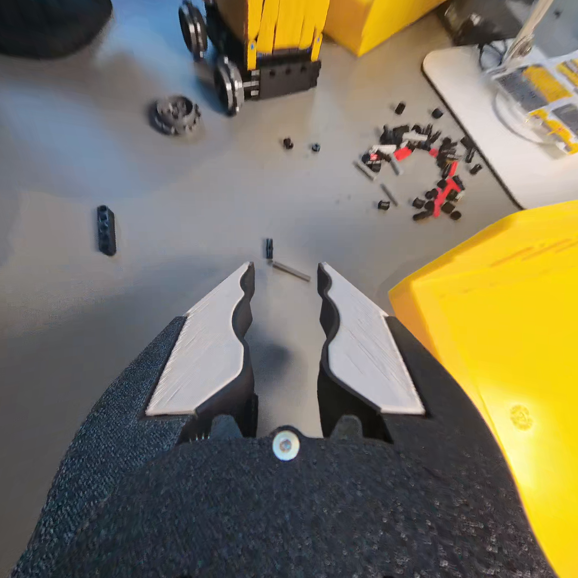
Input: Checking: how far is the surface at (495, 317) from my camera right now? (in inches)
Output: ~7.3 inches
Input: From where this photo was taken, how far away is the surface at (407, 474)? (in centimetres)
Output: ~4.7 centimetres
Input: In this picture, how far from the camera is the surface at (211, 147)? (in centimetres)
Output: ~21.5 centimetres
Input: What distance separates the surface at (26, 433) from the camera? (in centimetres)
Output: ~14.2 centimetres
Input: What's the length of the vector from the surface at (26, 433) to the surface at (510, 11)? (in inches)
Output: ~26.0 inches
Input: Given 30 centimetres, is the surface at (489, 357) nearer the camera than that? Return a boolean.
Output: true
